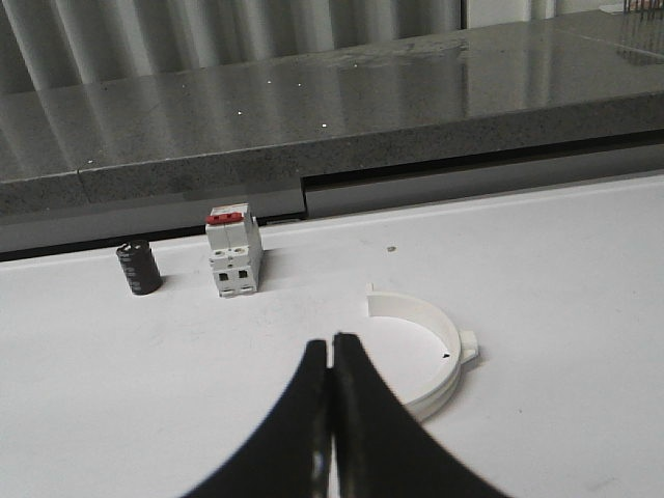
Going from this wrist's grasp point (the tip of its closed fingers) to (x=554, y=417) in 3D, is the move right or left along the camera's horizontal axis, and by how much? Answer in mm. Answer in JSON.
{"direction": "right", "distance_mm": 134}

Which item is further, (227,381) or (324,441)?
(227,381)

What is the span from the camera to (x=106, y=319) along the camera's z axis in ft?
1.554

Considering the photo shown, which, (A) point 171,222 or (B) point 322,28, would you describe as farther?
(B) point 322,28

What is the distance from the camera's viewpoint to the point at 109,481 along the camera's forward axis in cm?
31.6

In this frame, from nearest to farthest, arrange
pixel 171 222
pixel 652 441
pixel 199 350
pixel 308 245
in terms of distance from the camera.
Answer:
pixel 652 441 < pixel 199 350 < pixel 308 245 < pixel 171 222

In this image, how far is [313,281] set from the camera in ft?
1.579

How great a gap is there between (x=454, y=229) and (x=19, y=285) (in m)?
0.467

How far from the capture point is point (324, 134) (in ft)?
1.818

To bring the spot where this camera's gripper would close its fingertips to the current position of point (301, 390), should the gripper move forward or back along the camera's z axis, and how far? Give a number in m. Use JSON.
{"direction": "back", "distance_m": 0.028}

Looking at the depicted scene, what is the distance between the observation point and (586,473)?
0.278 meters

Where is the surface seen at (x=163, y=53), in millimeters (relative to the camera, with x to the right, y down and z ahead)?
(-334, -371, 1040)

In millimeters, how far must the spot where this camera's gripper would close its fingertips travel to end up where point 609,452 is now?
246

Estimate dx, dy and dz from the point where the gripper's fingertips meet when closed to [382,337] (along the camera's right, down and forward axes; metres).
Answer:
(0.039, 0.047, 0.283)

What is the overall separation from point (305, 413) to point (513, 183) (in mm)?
559

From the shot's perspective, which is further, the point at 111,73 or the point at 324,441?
the point at 111,73

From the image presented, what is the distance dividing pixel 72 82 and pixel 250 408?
3.207ft

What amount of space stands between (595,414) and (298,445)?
0.300m

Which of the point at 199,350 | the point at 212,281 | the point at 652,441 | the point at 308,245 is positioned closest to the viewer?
the point at 652,441

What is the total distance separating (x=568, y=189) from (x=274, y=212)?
1.092 feet

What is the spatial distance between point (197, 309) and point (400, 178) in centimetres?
26.9

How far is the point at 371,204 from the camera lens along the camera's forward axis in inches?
23.51

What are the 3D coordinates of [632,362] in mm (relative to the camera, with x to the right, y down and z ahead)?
(202, 83, 343)

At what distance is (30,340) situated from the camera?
1.515 feet

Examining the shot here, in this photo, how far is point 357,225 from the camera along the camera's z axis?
1.860ft

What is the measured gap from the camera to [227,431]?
1.109 ft

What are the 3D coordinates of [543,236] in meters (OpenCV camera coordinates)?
(0.207, -0.001, 0.497)
